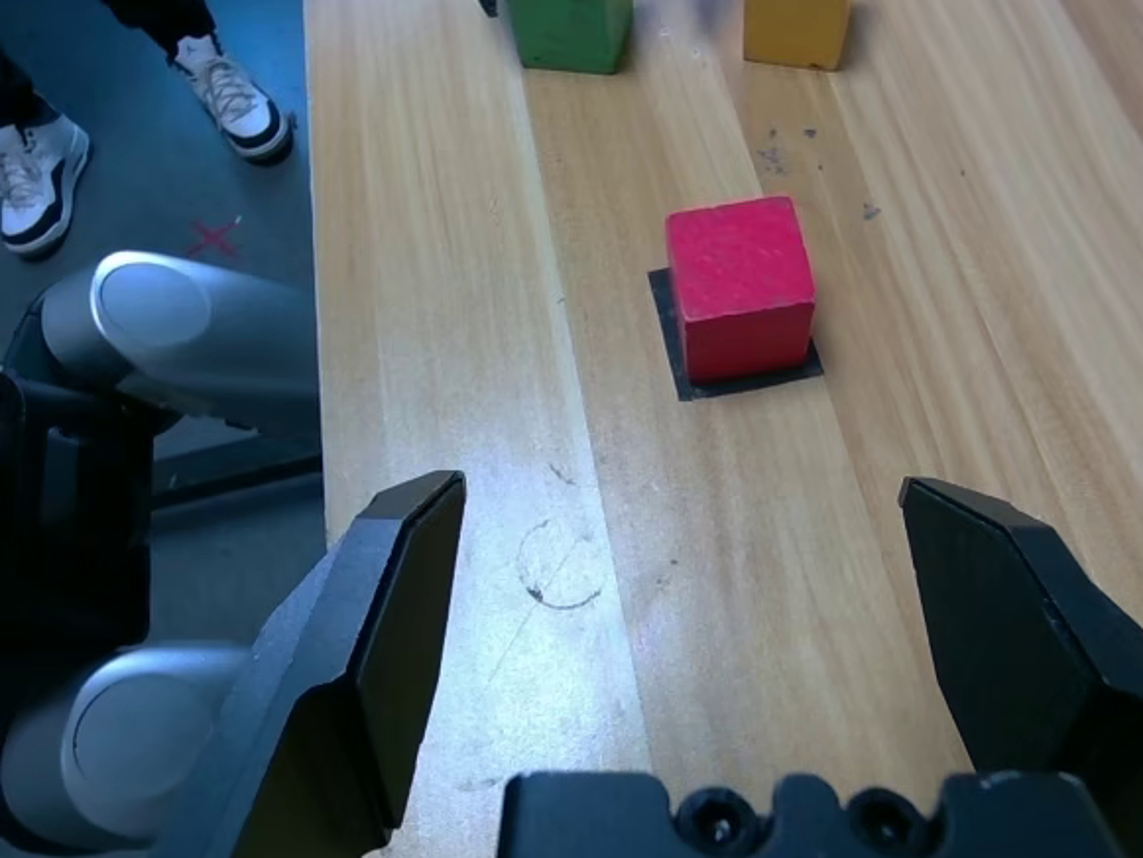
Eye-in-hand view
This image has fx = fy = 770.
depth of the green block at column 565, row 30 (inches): 11.9
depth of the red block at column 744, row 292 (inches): 8.9
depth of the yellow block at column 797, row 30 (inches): 11.5
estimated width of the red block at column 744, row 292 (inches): 1.6
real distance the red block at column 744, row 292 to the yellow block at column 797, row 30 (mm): 138
